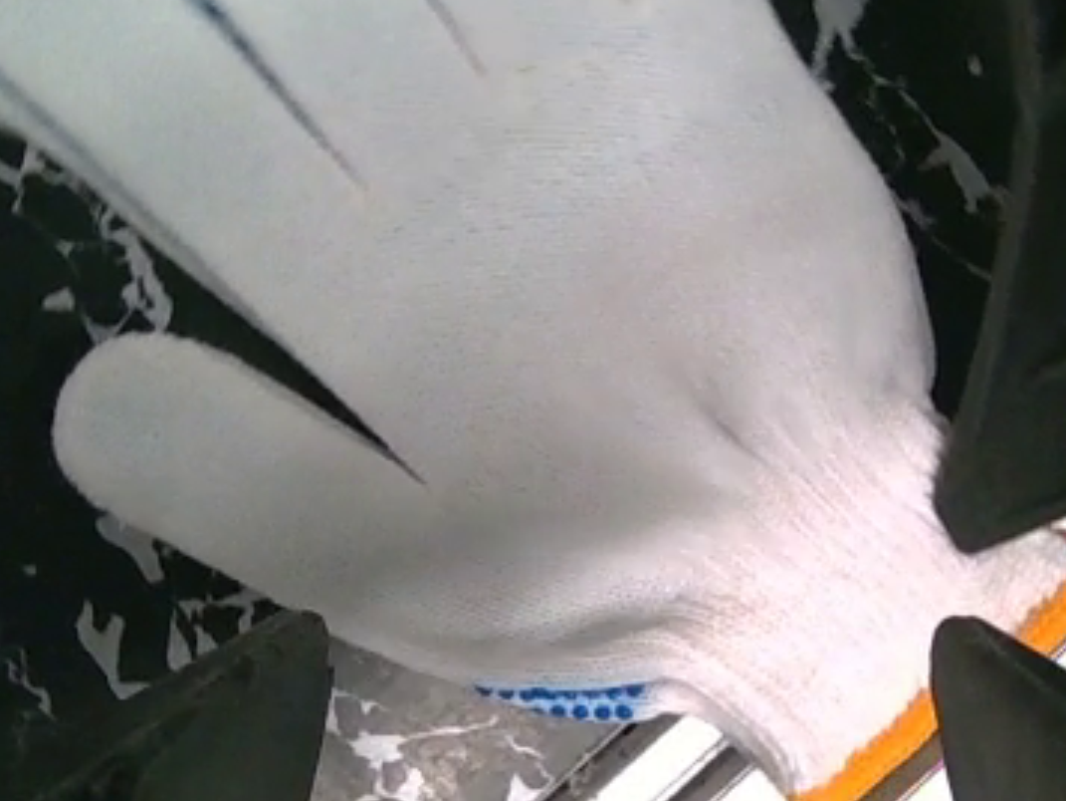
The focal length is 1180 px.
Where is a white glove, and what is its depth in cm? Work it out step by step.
Location: (413, 49)
Edge pixels: (88, 493), (811, 78)
Size in pixels = √((811 - 88)² + (493 - 78)²) = 834 px
True size ≈ 14.4 cm
Depth = focal length · true size / size in pixels = 1180 · 14.4 / 834 = 20.4 cm
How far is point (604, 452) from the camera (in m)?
0.21
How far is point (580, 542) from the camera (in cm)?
21.2
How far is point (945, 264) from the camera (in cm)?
23.3
